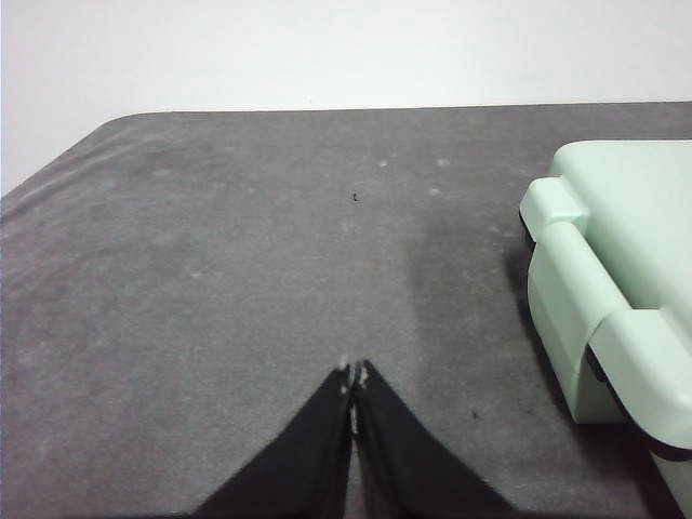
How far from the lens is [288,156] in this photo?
1.810 ft

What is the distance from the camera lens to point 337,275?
35.8cm

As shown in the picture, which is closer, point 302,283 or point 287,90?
point 302,283

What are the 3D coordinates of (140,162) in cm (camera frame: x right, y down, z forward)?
(-23.9, -10.9, 55.1)

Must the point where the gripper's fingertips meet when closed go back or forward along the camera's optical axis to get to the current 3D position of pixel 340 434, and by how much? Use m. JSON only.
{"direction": "back", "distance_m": 0.029}

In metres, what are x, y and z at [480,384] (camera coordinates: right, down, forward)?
(0.069, 0.068, 0.269)

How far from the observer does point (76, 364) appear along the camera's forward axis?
0.292m

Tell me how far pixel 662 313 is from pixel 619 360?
0.028m

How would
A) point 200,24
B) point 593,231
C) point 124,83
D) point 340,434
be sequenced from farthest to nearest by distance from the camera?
1. point 124,83
2. point 200,24
3. point 593,231
4. point 340,434

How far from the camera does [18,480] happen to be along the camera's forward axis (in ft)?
0.752

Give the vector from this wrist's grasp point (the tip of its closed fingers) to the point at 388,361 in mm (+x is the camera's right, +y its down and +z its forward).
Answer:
(19, 30, 163)

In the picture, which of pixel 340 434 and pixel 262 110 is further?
pixel 262 110

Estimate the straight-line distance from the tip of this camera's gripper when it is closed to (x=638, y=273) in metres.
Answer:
0.155

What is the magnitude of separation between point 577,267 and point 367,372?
0.499 ft

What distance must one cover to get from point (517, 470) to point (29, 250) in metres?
0.395

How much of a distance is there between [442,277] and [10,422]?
272 mm

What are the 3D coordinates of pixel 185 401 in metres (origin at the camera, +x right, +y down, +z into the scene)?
(-0.091, 0.077, 0.266)

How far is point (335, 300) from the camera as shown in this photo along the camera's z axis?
335 mm

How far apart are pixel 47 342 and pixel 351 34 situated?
50.6 cm

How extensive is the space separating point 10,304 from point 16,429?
122 millimetres

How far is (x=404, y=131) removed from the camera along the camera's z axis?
1.993 ft

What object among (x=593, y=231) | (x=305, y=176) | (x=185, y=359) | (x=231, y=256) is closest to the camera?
(x=593, y=231)

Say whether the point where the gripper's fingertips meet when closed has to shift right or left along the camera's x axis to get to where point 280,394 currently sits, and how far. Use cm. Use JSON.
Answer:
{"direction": "left", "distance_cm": 4.1}

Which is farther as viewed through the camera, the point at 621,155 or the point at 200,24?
the point at 200,24

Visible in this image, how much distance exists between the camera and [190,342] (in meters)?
0.305

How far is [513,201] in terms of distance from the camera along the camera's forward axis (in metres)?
0.444

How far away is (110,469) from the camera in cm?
23.3
